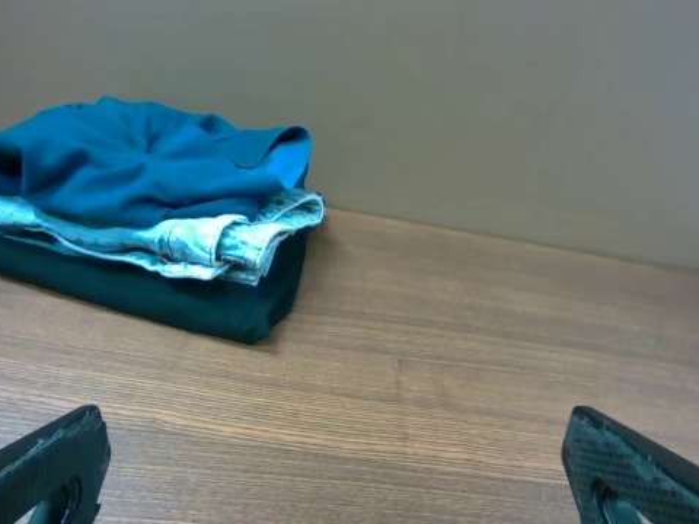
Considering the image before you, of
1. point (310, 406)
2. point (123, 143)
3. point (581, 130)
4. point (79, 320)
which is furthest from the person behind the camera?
point (581, 130)

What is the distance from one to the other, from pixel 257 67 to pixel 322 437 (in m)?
0.415

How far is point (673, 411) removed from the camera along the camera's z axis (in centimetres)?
40.0

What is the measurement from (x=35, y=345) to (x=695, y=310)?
68.5 cm

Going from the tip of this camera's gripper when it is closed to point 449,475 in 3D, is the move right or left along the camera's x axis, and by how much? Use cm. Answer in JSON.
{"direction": "right", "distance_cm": 6.6}

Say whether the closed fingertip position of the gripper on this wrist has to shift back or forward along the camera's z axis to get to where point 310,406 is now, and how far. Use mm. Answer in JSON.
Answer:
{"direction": "forward", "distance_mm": 229}

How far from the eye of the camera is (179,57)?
52.8 centimetres

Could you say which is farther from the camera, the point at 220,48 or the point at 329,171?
the point at 329,171

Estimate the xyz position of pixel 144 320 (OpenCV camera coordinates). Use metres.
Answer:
(-0.160, 0.046, 0.365)

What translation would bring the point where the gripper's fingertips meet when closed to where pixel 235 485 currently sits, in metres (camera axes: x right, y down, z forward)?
(-0.062, 0.092, 0.168)

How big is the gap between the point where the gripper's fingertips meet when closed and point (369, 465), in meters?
0.219

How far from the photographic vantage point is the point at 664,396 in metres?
0.414

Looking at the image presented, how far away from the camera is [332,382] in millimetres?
349

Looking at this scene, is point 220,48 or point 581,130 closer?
point 220,48

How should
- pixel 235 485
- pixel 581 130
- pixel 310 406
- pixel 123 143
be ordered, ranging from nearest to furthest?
pixel 235 485, pixel 310 406, pixel 123 143, pixel 581 130

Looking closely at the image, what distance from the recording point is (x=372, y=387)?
13.90 inches

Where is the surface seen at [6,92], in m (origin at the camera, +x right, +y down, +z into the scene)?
(-0.406, -0.201, 0.546)

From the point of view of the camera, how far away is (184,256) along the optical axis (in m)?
0.355

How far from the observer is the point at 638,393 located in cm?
41.0

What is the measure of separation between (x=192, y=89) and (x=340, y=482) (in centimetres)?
46.1

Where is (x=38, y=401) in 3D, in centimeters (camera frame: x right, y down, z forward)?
(-19.1, 8.5, 28.3)

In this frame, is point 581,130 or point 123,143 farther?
point 581,130

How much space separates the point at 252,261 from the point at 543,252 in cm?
43.4

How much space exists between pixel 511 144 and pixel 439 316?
260 mm

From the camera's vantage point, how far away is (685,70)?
0.537 m

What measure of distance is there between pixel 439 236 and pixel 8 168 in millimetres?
458

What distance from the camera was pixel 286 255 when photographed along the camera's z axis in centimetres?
44.1
